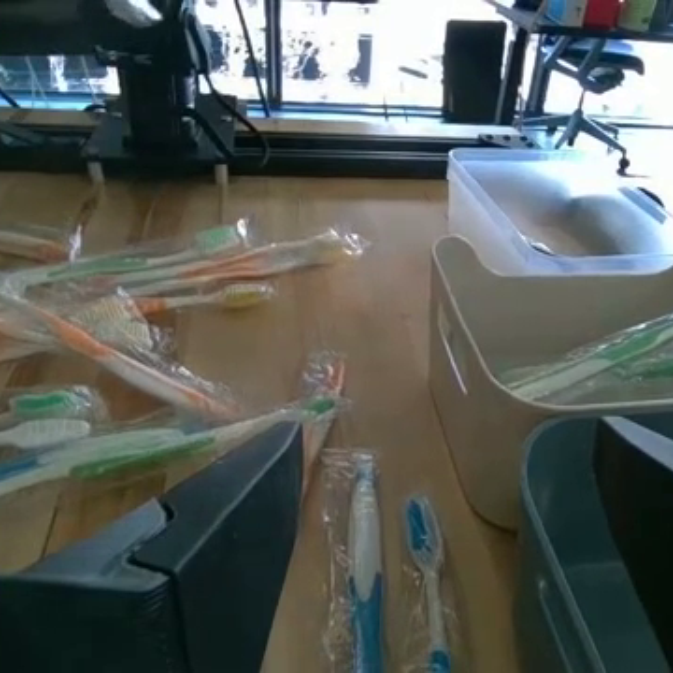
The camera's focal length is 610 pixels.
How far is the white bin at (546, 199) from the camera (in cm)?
48.2
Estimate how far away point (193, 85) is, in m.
0.528
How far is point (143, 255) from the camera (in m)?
0.418
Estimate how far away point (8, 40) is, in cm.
80.3
